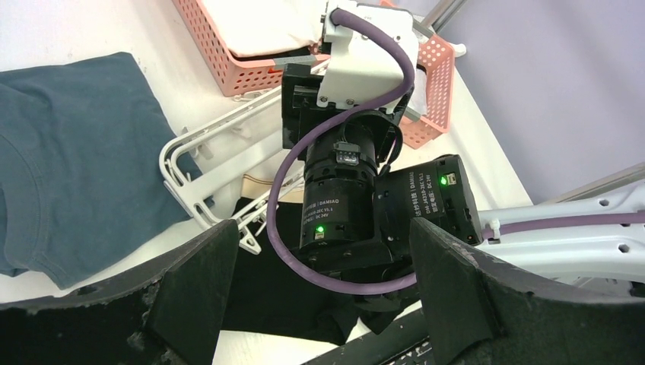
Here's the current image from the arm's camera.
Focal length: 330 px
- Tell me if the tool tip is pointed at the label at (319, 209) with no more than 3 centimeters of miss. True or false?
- false
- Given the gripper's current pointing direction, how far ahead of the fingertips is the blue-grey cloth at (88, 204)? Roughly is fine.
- Still 12 centimeters.
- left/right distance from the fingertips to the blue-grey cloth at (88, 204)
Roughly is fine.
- Approximately 25 centimeters to the left.
